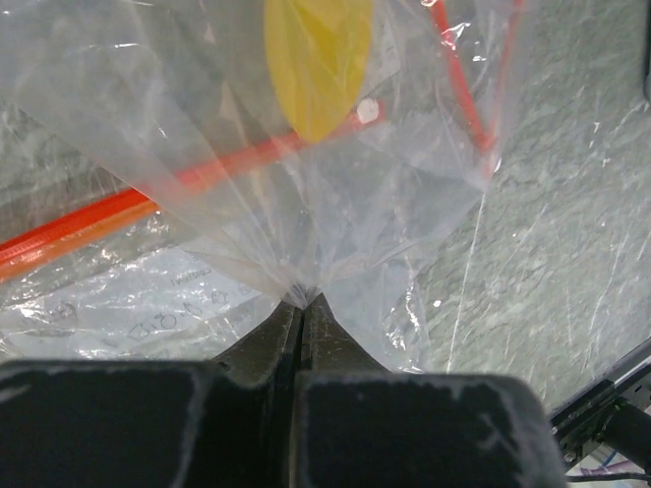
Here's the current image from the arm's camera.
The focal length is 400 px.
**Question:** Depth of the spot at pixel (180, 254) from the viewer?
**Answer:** It's about 23.7 centimetres away.

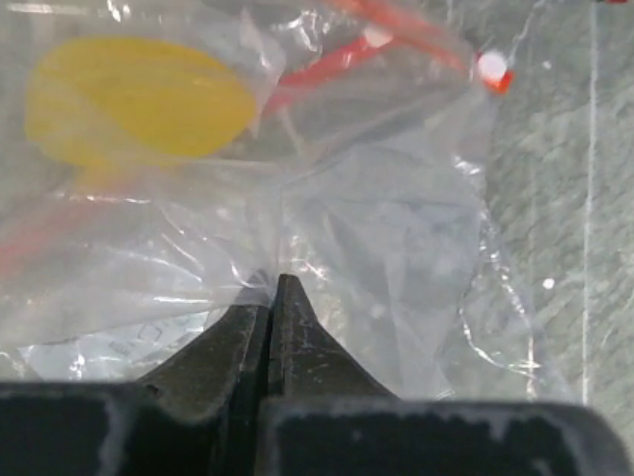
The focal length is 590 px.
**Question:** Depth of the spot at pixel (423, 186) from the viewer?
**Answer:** It's about 33.4 centimetres away.

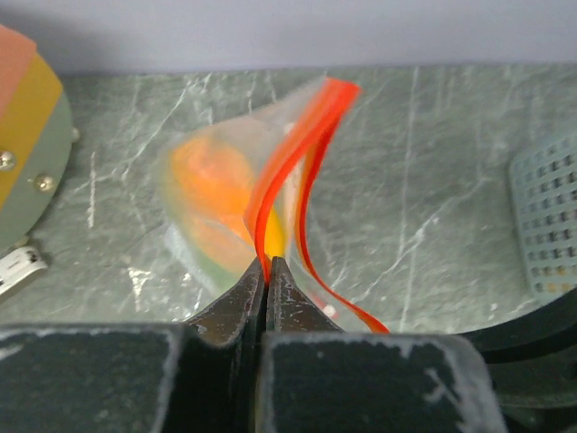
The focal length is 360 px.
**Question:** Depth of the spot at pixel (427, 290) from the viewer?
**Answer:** It's about 50.6 centimetres away.

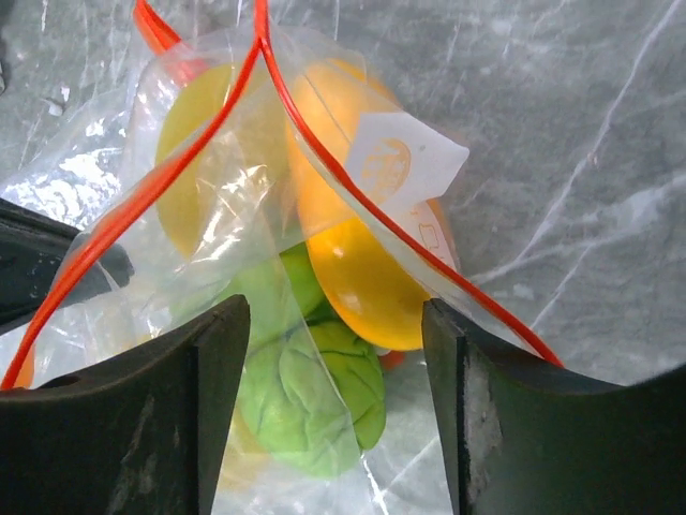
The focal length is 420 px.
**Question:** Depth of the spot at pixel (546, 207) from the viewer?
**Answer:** It's about 17.9 centimetres away.

